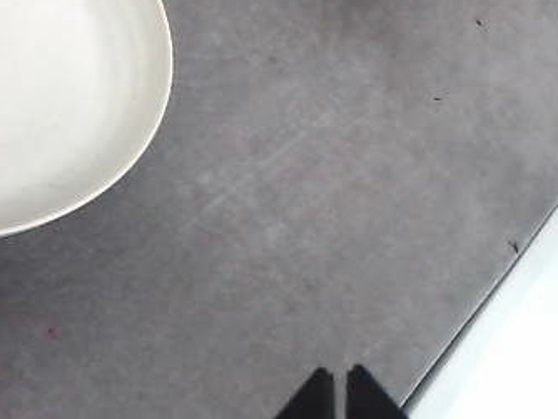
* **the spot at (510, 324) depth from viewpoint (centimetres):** 44.4
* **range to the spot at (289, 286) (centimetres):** 39.0
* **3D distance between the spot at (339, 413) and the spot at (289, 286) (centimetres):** 27.6
